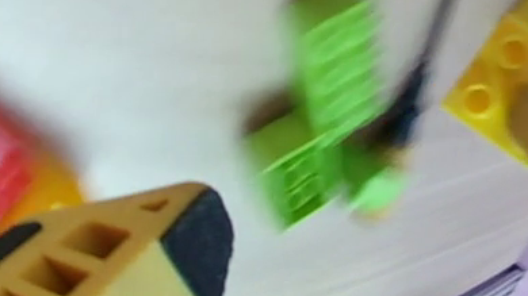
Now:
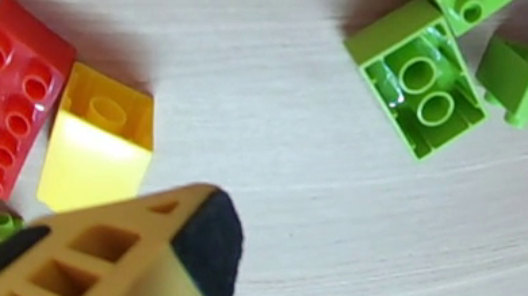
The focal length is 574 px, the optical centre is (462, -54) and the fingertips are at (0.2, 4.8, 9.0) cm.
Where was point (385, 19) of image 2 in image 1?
[269, 127]
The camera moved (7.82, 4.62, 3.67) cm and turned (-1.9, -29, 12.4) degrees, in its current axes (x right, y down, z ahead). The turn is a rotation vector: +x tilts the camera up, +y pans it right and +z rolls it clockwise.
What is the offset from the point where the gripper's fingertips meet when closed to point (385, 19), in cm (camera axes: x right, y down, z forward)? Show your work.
Match in image 1: (269, 127)
Lens distortion: small
Corrected for the turn = (269, 127) rotated by (1.9, 29, -12.4) degrees = (606, 107)
Disparity in x = 606 - 385 = 221 px
Pixels from centre = 606 - 462 = 144 px
Depth = (focal length * move right - pixels from centre * move ahead) / disparity = (574 * 7.82 - 144 * 3.67) / 221 = (4488.68 - 528.48) / 221 = 3960.2 / 221 = 17.9 cm
Right of the camera = (x - centre x) * depth / focal length = (385 - 462) * 17.9 / 574 = -2.4 cm
Down from the camera = (y - centre y) * depth / focal length = (19 - (-54)) * 17.9 / 574 = 2.3 cm
From the fingertips = (right, down, depth) - fingertips = (-2.4, 2.3, 17.9) - (0.2, 4.8, 9.0) = (-2.6, -2.5, 8.9) cm
Is that point where the fingertips would close? no
